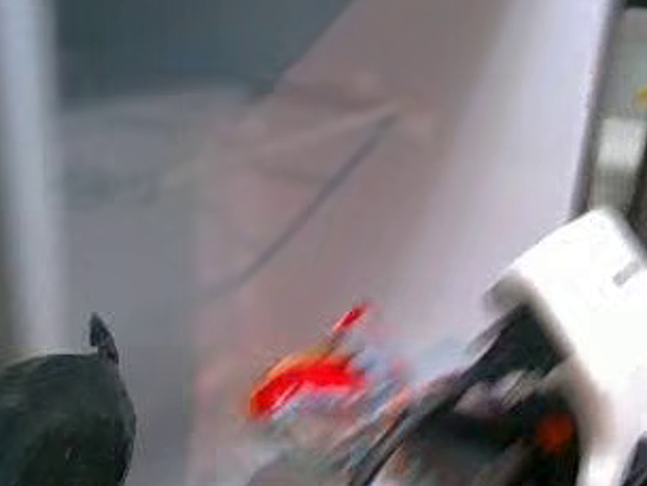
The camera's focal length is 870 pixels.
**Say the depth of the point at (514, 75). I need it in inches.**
18in

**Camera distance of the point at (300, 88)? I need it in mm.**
495mm

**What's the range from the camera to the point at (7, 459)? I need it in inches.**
3in

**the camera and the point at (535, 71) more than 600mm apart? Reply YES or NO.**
NO

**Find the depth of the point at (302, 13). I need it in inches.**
19in

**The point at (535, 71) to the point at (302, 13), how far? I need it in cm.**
13cm

